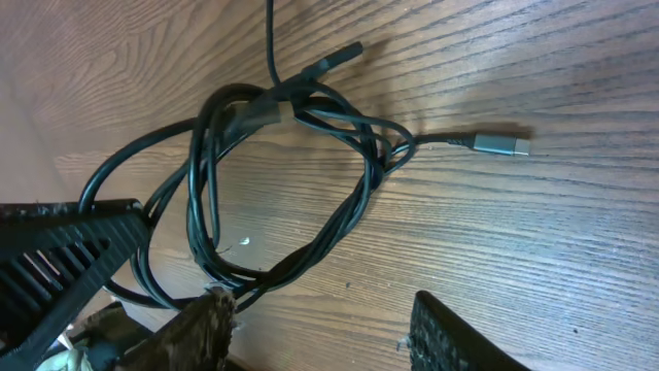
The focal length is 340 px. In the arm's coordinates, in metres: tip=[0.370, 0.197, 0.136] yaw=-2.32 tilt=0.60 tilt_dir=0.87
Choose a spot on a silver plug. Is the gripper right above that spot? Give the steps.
Silver plug: pixel (503, 144)
Where the gripper would land: (461, 154)
Offset right in the image: about 0.021 m
Offset up in the image: about 0.011 m
Image right, in the arm's axes = (cos(yaw), sin(yaw)) = (cos(-2.32), sin(-2.32)) = (-0.681, -0.732)
Image up, in the arm's axes = (-sin(yaw), cos(yaw)) = (0.732, -0.681)
Move = offset right * image right + offset up * image up = 0.021 * (-0.681, -0.732) + 0.011 * (0.732, -0.681) = (-0.006, -0.023) m
Target = tip + move = (0.370, 0.197) + (-0.006, -0.023) = (0.364, 0.174) m
Length of the move = sqrt((-0.006)^2 + (-0.023)^2) = 0.024 m
Lined up (within 0.02 m)? 0.024 >= 0.02, so no
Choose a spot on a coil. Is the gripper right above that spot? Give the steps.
Coil: pixel (354, 210)
Where the gripper would land: (461, 154)
Offset right in the image: about -0.059 m
Offset up in the image: about -0.048 m
Image right, in the arm's axes = (cos(yaw), sin(yaw)) = (cos(-2.32), sin(-2.32)) = (-0.681, -0.732)
Image up, in the arm's axes = (-sin(yaw), cos(yaw)) = (0.732, -0.681)
Move = offset right * image right + offset up * image up = -0.059 * (-0.681, -0.732) + (-0.048) * (0.732, -0.681) = (0.005, 0.076) m
Target = tip + move = (0.370, 0.197) + (0.005, 0.076) = (0.375, 0.273) m
Length of the move = sqrt(0.005^2 + 0.076^2) = 0.076 m
Lined up (within 0.02 m)? 0.076 >= 0.02, so no
